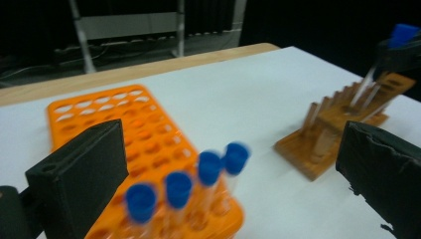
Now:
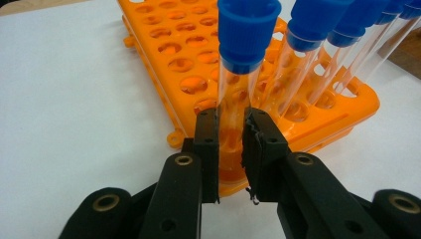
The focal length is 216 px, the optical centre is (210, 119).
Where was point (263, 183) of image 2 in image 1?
out of view
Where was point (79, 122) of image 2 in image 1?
out of view
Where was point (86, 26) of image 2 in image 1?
[18, 130]
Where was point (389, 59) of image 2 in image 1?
[280, 155]
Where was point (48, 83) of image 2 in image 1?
out of view
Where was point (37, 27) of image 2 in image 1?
out of view
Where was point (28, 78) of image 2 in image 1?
out of view
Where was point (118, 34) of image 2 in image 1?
[49, 139]
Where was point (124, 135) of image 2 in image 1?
out of view
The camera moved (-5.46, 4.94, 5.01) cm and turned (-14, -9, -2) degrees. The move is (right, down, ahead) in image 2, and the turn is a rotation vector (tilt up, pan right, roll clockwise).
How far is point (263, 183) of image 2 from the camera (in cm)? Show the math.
In image 1: out of view, so can't triangulate
Estimated depth ≈ 7.9 cm
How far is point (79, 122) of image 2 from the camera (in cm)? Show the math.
In image 1: out of view, so can't triangulate
Estimated depth ≈ 18.1 cm
